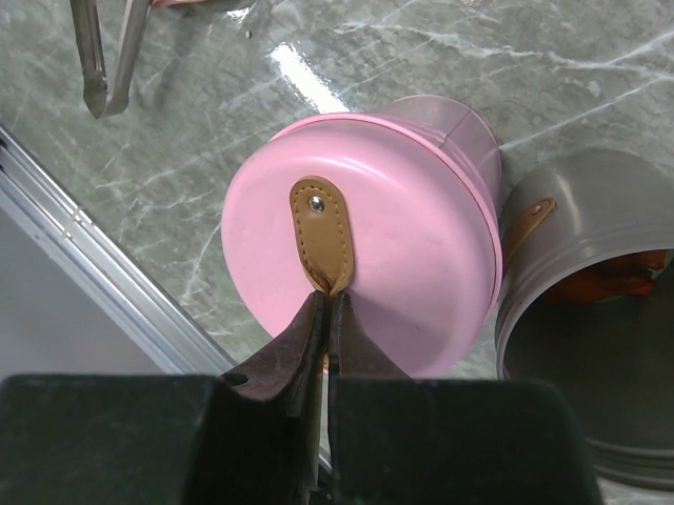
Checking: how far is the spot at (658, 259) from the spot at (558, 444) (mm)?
About 273 millimetres.

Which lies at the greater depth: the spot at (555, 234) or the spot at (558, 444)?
The spot at (555, 234).

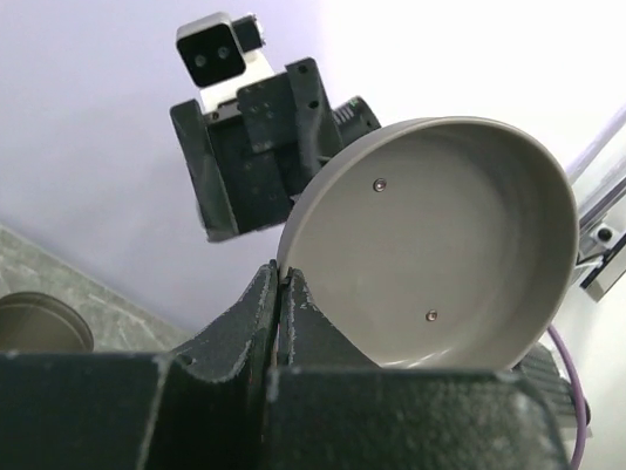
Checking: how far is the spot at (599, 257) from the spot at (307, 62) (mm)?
About 617 millimetres.

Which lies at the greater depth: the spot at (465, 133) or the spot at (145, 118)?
The spot at (145, 118).

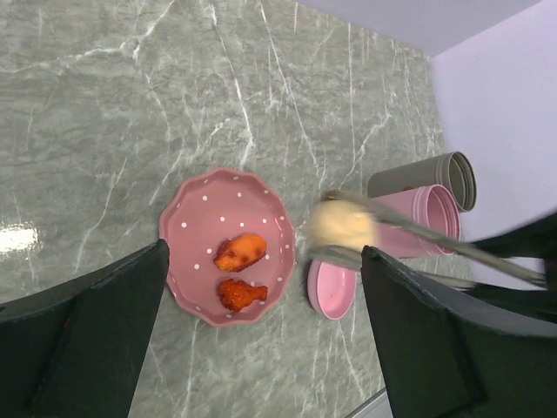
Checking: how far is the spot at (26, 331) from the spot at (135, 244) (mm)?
About 325 millimetres.

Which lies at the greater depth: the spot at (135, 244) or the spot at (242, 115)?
The spot at (242, 115).

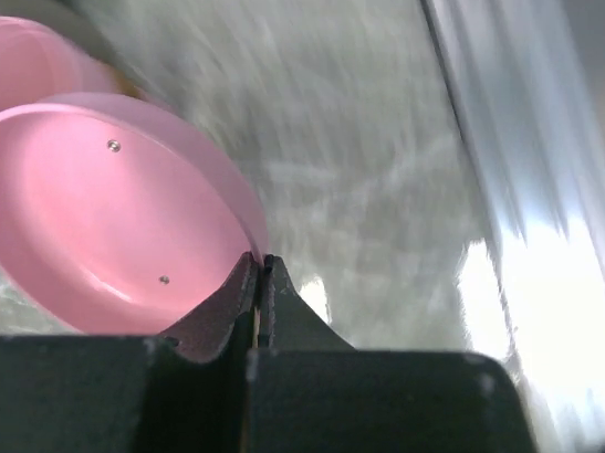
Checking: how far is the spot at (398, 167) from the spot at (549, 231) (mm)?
About 125 millimetres.

